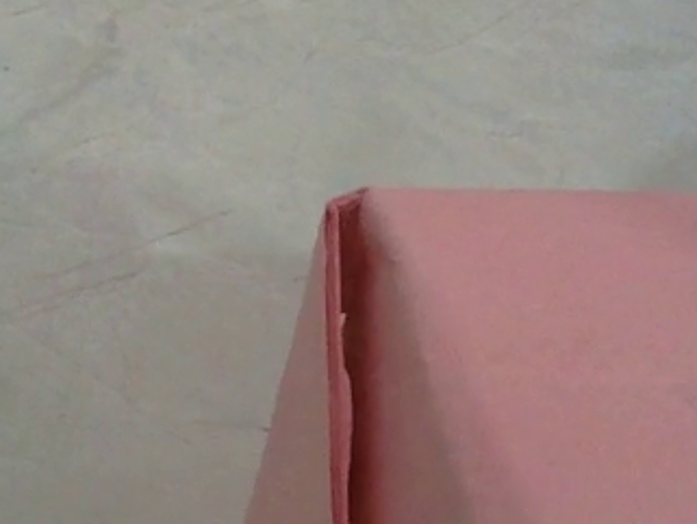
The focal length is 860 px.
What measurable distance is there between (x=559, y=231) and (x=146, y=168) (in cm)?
15.6

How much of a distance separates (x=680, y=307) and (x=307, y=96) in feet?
0.61

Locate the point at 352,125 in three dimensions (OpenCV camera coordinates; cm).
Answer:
(0.1, -3.8, 24.2)

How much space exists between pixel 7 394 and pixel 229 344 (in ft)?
0.15

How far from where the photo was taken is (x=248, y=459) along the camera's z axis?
0.17 meters

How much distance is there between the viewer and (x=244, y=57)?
0.25 meters

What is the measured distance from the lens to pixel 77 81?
0.752 feet

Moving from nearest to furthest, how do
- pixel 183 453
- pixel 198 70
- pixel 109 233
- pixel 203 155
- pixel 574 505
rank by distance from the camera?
pixel 574 505 → pixel 183 453 → pixel 109 233 → pixel 203 155 → pixel 198 70

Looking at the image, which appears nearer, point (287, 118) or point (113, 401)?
point (113, 401)

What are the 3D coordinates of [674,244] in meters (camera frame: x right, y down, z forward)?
(0.029, -0.001, 0.077)

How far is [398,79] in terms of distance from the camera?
26.0 cm

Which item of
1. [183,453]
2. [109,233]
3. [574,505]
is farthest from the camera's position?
[109,233]

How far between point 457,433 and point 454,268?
1.6 centimetres

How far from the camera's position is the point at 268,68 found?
0.25 m

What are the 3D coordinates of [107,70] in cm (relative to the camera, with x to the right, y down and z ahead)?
(-6.6, -5.2, 23.5)

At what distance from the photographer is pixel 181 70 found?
0.791ft

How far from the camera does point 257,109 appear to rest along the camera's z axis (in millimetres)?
238

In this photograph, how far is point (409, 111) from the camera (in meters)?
0.25

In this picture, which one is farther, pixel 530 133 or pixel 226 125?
pixel 530 133

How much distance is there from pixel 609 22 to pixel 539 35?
0.104ft

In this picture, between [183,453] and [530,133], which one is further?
[530,133]

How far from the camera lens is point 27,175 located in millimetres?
204
